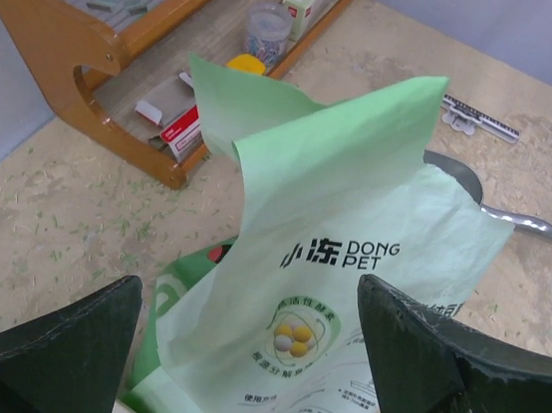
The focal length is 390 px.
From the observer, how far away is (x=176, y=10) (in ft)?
1.08

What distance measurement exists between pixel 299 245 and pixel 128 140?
0.987ft

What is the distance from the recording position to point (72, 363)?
0.306 feet

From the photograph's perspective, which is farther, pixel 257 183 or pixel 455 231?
pixel 455 231

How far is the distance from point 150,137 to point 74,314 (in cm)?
36.3

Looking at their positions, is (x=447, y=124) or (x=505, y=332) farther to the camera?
(x=447, y=124)

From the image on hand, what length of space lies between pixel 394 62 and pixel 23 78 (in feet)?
1.54

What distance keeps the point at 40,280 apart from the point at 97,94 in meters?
0.23

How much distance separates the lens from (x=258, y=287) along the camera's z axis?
15.8cm

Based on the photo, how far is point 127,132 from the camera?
40.6 centimetres

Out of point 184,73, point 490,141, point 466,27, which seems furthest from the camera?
point 466,27

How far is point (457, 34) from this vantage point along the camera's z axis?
61.5 cm

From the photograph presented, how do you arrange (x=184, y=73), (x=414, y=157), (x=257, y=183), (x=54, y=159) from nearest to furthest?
(x=257, y=183) < (x=414, y=157) < (x=54, y=159) < (x=184, y=73)

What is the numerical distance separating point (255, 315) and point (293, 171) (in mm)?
87

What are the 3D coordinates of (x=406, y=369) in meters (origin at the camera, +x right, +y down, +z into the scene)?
(0.034, 0.043, 0.100)

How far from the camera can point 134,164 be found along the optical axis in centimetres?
43.3

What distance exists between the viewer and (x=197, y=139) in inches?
17.06

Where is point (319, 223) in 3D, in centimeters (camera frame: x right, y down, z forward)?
(1.8, 0.7, 16.5)

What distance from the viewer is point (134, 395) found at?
0.893 feet

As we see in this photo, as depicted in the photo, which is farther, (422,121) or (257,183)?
(422,121)

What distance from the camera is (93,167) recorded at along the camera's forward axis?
1.408 ft

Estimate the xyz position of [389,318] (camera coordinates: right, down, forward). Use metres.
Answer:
(0.033, 0.033, 0.112)

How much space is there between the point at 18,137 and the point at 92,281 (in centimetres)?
19.8
